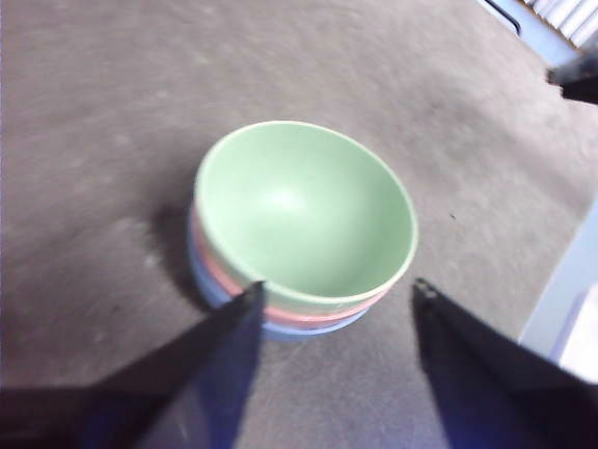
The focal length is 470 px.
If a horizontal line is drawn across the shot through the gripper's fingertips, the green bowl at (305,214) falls above it.
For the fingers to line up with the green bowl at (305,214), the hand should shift 29 millimetres to the left.
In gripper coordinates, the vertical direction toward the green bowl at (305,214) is down.
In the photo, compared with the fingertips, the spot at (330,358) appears lower.
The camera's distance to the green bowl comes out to 399 millimetres.
